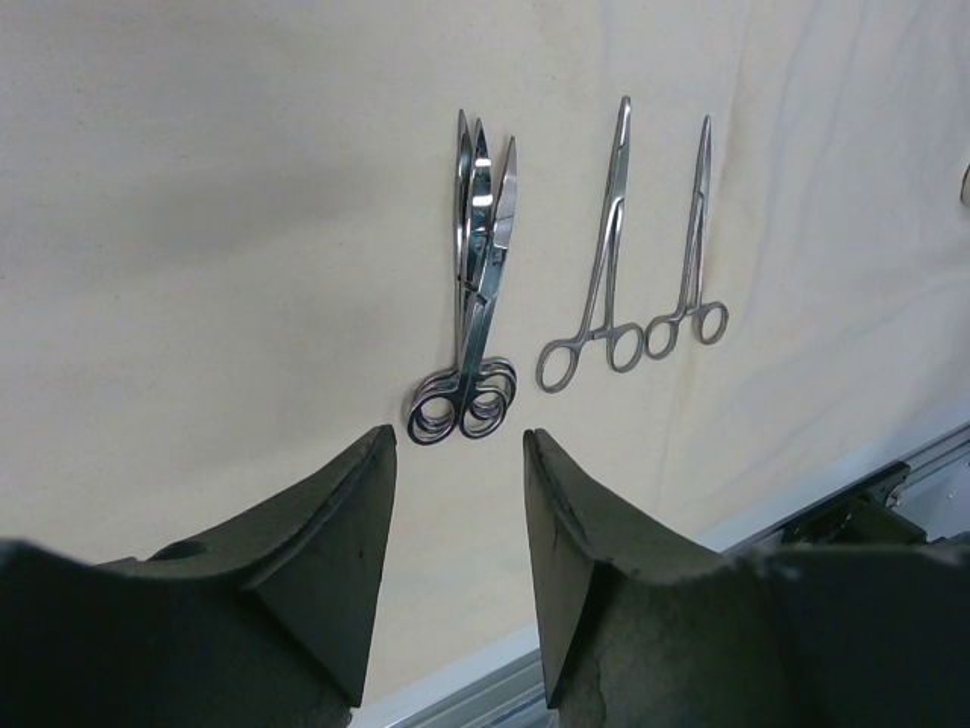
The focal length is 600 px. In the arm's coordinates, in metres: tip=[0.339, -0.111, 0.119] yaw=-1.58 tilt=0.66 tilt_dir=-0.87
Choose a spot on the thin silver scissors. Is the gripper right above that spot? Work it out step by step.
Thin silver scissors: at (473, 393)
Going straight down, the gripper lands at: (336, 308)
Offset right in the image ≈ 0.058 m
Offset up in the image ≈ -0.052 m
Image right, in the arm's axes = (cos(yaw), sin(yaw)) = (cos(-1.58), sin(-1.58)) = (-0.009, -1.000)
Image up, in the arm's axes = (-sin(yaw), cos(yaw)) = (1.000, -0.009)
Move = offset right · image right + offset up · image up = 0.058 · (-0.009, -1.000) + (-0.052) · (1.000, -0.009) = (-0.053, -0.058) m
Goal = tip + move = (0.339, -0.111) + (-0.053, -0.058) = (0.286, -0.169) m
Distance to move = √((-0.053)² + (-0.058)²) = 0.079 m
Lined up (within 0.02 m)? 0.079 ≥ 0.02, so no
